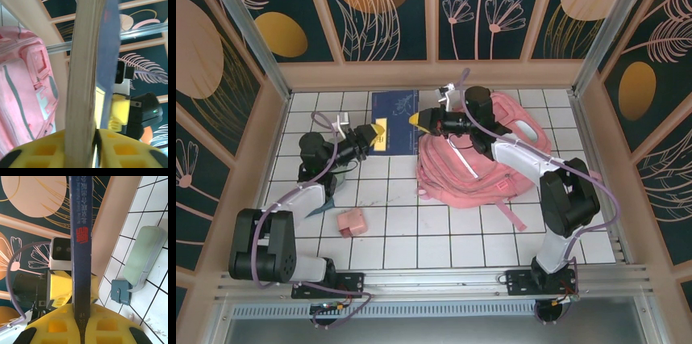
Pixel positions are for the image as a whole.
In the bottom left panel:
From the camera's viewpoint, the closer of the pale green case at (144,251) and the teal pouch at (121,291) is the pale green case.
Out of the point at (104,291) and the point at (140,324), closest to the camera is the point at (140,324).
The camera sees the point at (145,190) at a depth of 522 mm.
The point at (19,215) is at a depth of 566 mm.
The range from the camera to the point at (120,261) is 560 mm.
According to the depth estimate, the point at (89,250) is 64 mm from the camera.
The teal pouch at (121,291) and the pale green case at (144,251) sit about 166 mm from each other.
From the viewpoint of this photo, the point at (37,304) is 226 mm away.
